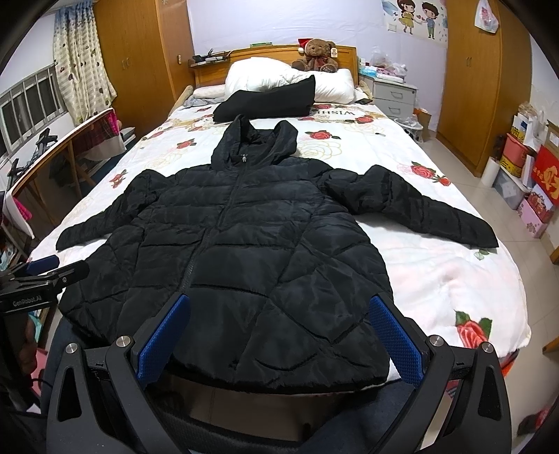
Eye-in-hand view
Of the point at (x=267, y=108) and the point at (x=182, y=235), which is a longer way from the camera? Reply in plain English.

Comparing the point at (x=182, y=235) and the point at (x=267, y=108), the more distant object is the point at (x=267, y=108).

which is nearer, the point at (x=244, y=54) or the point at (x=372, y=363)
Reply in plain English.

Between the point at (x=244, y=54) and the point at (x=372, y=363), the one more in the foreground is the point at (x=372, y=363).

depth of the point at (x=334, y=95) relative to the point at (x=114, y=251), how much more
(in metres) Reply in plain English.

The front-to-back separation from the point at (x=114, y=251) back to the point at (x=334, y=95) is 0.795 meters.

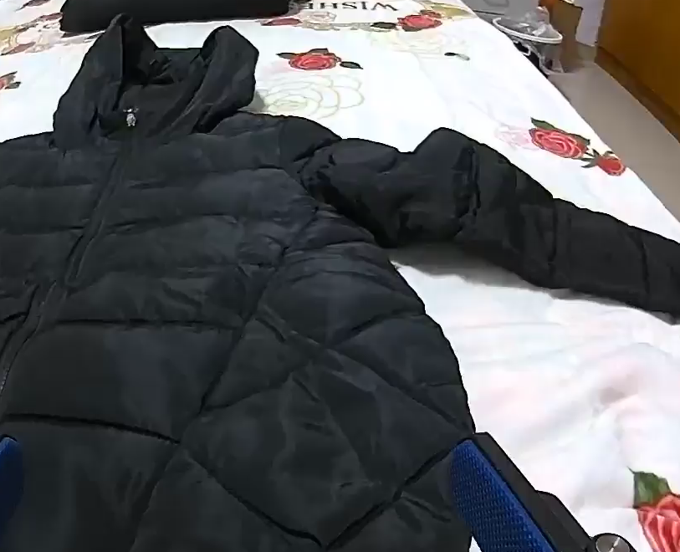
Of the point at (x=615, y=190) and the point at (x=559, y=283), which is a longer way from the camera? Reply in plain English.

Comparing the point at (x=559, y=283) and the point at (x=615, y=190), the more distant object is the point at (x=615, y=190).

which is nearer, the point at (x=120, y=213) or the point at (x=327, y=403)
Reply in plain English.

Between the point at (x=120, y=213) and the point at (x=327, y=403), the one more in the foreground is the point at (x=327, y=403).

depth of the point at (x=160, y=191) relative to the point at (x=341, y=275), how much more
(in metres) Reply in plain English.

The front-to-back separation from the point at (x=341, y=275) back to the point at (x=160, y=191) is 0.110 meters.

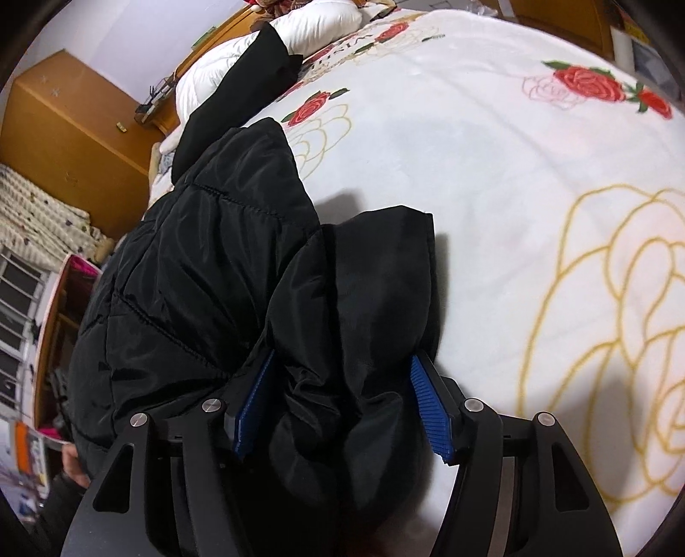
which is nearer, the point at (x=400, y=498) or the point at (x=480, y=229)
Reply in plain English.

Between the point at (x=400, y=498) and the point at (x=480, y=229), the one more in the foreground is the point at (x=400, y=498).

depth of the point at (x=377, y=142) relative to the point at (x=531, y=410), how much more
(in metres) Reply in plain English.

The front-to-back separation from the point at (x=531, y=410) back to the point at (x=377, y=142) is 0.136 meters.

